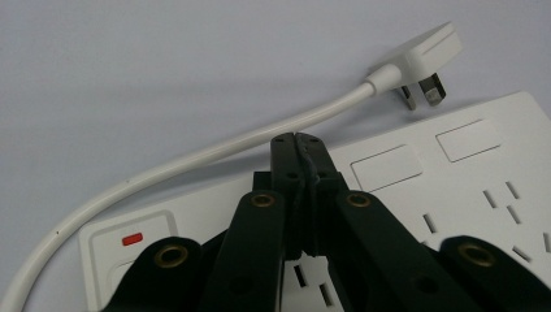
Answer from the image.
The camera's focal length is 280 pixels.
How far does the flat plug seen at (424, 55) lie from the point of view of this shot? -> 0.131 m
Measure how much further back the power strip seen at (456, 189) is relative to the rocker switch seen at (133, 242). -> 0.022 m
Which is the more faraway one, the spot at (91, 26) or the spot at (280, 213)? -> the spot at (91, 26)
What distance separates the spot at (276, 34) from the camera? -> 0.172 m
